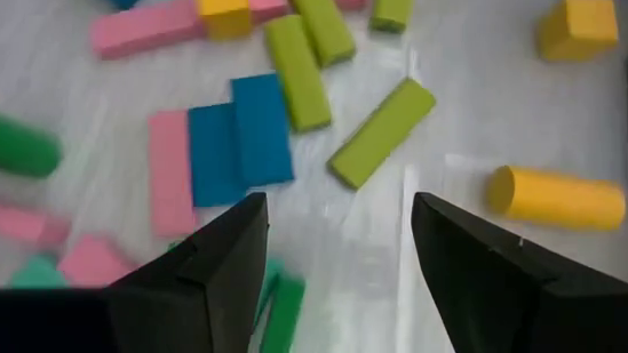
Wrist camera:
**Question:** Imagine wiping the image blank with a sideways stroke beginning at the left border. Does the yellow block at <538, 197> vanish ahead of the centre point? Answer in JSON.
**Answer:** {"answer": "no"}

**Question:** On a mirror-reversed display of this view, which side of the yellow block at <538, 197> would the pink bar at <172, 202> show up on, right or left? Answer in JSON.
**Answer:** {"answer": "right"}

